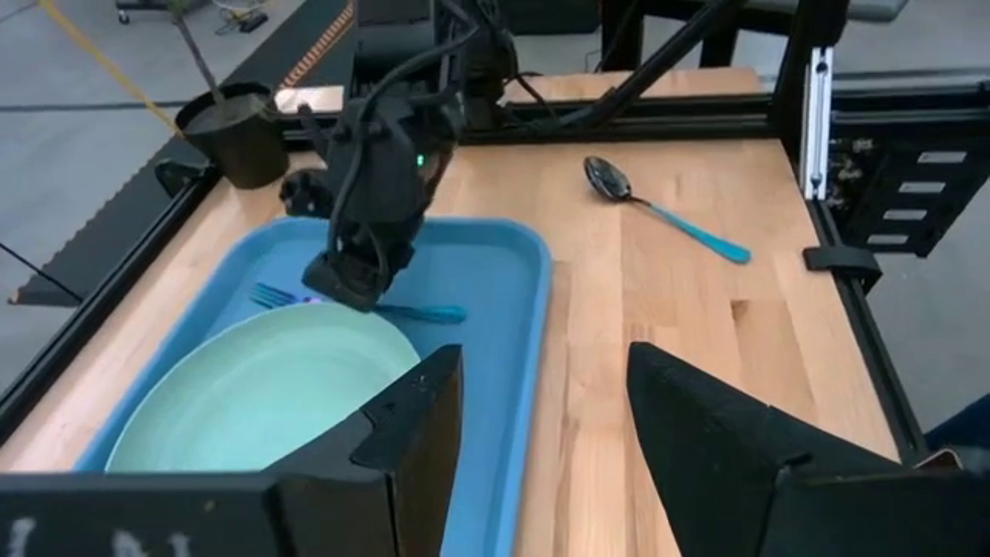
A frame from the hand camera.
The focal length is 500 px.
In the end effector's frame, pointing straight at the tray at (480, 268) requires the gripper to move down.
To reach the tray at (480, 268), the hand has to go left.
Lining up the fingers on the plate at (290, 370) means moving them 197 millimetres to the left and 169 millimetres down.
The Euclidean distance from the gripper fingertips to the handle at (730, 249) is 426 millimetres.
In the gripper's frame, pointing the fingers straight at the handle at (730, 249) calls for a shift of 209 millimetres to the right and 77 millimetres down.
